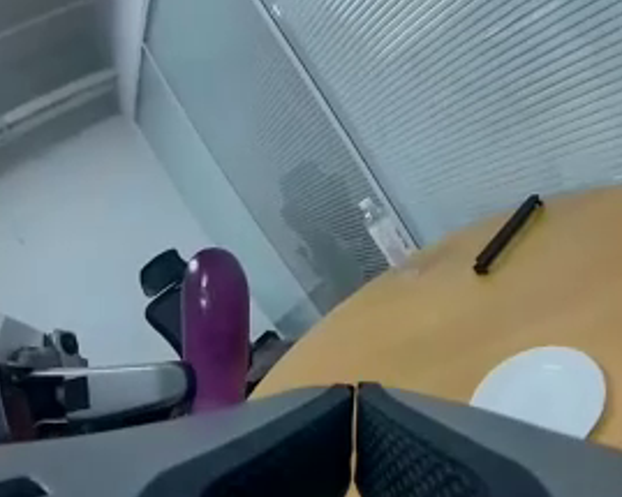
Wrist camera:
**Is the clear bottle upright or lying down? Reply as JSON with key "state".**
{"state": "upright"}

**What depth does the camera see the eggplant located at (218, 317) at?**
22.1 centimetres

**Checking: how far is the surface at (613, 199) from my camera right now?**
51.7 centimetres

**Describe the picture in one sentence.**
A tilted view from above a gripper shows a purple eggplant-like object near a robot arm at left, and a tan table with a white plate, a black stick-like object and a clear bottle in a room with frosted, striped glass panels.

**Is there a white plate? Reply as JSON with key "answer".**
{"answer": "yes"}

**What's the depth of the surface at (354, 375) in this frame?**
61.8 centimetres

